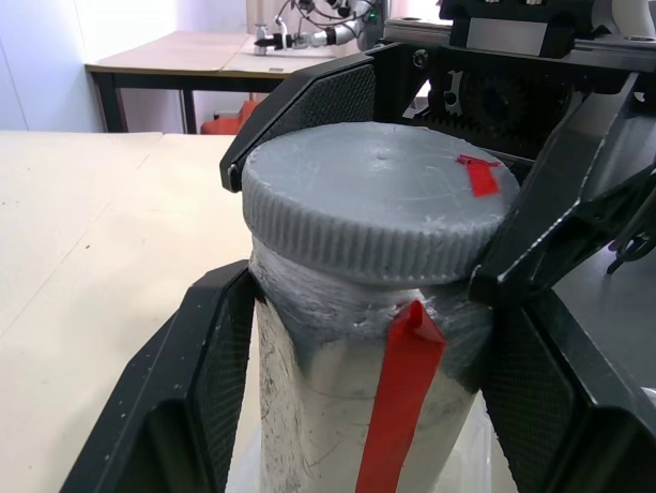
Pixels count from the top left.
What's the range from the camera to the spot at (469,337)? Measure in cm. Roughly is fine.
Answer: 7 cm
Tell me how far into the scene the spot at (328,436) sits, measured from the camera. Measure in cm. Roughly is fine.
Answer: 8 cm
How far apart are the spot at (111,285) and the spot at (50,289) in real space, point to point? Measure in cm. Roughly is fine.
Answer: 5 cm
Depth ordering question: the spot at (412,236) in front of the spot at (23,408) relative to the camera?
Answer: Yes
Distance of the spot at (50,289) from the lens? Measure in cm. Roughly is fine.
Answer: 33 cm
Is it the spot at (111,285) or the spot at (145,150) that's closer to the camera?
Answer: The spot at (111,285)
